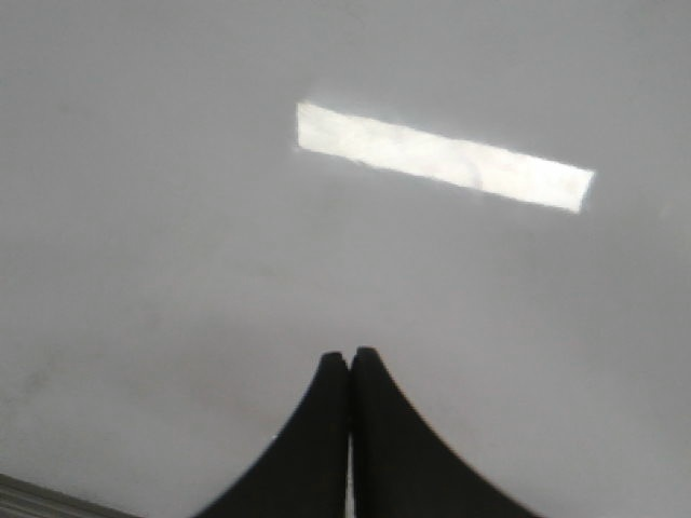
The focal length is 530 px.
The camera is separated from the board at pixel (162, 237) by 20.8 cm.
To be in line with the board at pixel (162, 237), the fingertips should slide 7.3 cm left.
